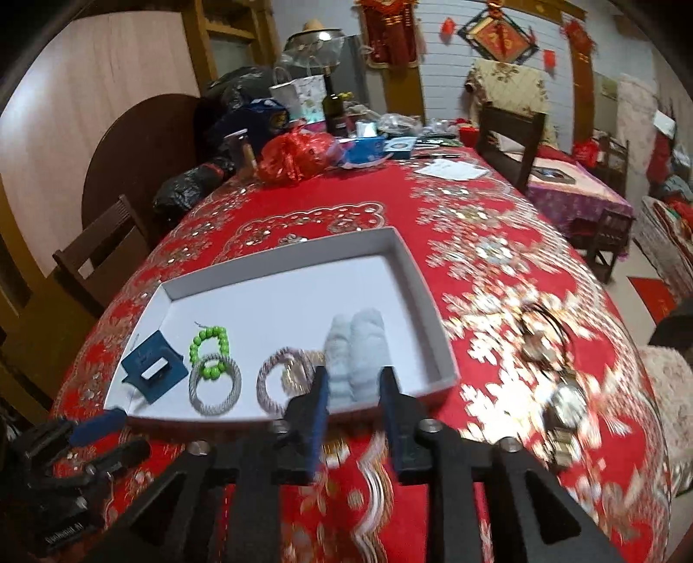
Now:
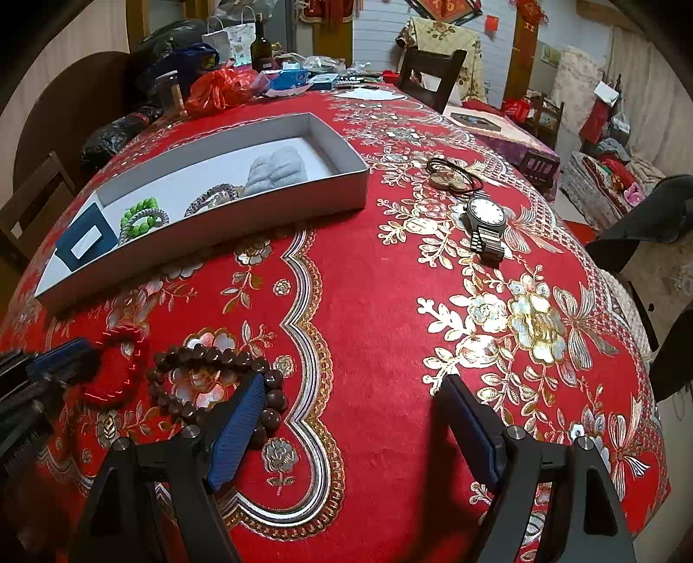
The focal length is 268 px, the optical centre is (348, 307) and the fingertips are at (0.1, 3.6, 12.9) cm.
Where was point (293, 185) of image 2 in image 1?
[374, 405]
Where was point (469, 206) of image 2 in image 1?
[554, 400]
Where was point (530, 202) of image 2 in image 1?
[616, 355]
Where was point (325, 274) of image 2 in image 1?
[398, 489]
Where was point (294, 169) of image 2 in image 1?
[378, 375]
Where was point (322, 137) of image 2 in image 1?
[409, 275]
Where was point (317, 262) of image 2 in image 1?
[391, 474]
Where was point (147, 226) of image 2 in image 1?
[218, 372]
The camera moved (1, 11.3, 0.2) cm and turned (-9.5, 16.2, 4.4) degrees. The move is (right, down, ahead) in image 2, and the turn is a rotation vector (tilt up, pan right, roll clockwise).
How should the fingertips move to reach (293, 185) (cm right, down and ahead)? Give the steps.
In image 1: (374, 405)
Lens distortion: too large to triangulate
Depth ≈ 16.2 cm
Right of the camera ≈ -3.7 cm
Down from the camera ≈ -8.2 cm
Offset = (right, down, depth) - fingertips = (-3.7, -8.2, 16.2) - (0.1, 3.6, 12.9) = (-3.8, -11.8, 3.3) cm
Would closing now pinch that exact spot? no
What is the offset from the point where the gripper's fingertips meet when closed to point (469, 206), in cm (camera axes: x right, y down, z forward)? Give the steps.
In image 1: (554, 400)
Lens distortion: too large to triangulate
Depth ≈ 19.0 cm
Right of the camera ≈ 9.8 cm
Down from the camera ≈ -8.2 cm
Offset = (right, down, depth) - fingertips = (9.8, -8.2, 19.0) - (0.1, 3.6, 12.9) = (9.7, -11.8, 6.1) cm
Would closing now pinch that exact spot? no
